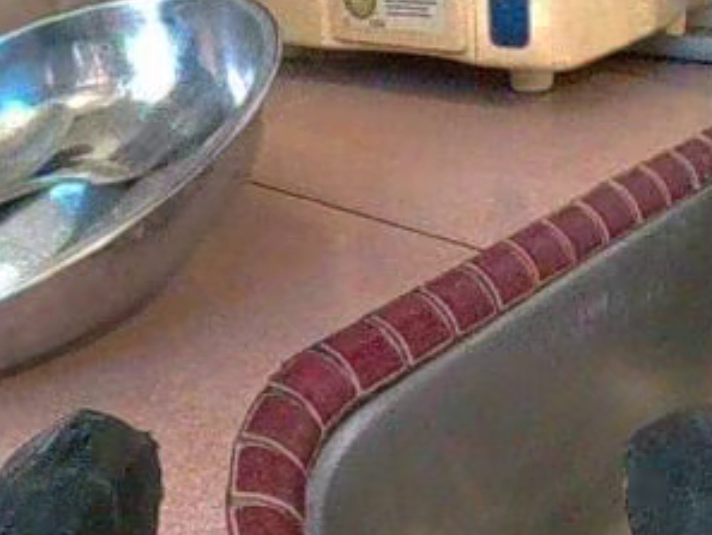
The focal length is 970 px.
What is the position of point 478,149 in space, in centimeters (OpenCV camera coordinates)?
(4.7, -4.5, 38.2)

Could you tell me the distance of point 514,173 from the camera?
35.7 cm

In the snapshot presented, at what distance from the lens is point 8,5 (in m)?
0.420

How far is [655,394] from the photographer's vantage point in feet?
1.193

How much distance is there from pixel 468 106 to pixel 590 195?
0.368 ft

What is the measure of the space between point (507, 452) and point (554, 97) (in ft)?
0.613

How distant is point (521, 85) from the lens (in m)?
0.432

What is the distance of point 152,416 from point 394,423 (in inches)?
2.61

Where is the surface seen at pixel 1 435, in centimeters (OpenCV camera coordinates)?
(-8.6, 4.1, 22.8)

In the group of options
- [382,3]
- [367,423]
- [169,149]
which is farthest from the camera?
[382,3]

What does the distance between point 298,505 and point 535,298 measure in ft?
0.407

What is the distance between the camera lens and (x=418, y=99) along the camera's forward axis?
443 millimetres

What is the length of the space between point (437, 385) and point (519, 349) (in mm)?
38

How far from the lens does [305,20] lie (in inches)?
18.54

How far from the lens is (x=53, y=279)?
9.18 inches

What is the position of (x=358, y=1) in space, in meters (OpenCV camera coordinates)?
(0.001, -0.117, 0.443)

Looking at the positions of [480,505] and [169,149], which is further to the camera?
[169,149]

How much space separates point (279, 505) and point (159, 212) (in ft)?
0.279

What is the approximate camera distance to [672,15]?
43.9 centimetres

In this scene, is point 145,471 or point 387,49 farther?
point 387,49

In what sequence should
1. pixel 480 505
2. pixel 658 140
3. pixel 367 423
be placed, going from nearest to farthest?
pixel 367 423 → pixel 480 505 → pixel 658 140

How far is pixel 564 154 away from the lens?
14.53 inches

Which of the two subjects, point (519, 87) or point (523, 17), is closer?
point (523, 17)
